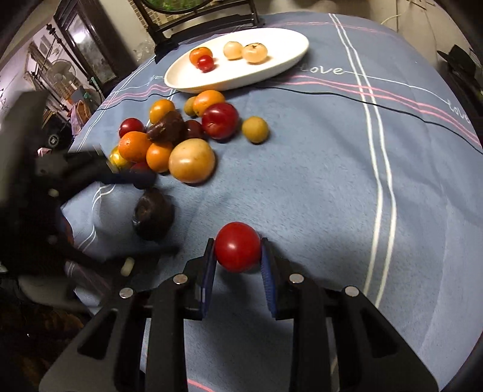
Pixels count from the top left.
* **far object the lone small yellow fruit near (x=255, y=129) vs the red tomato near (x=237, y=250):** the lone small yellow fruit
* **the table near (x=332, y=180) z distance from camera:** 13.5 cm
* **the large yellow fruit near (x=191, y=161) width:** 4.5 cm
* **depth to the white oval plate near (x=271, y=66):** 17.9 cm
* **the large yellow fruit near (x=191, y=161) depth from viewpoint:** 15.5 cm
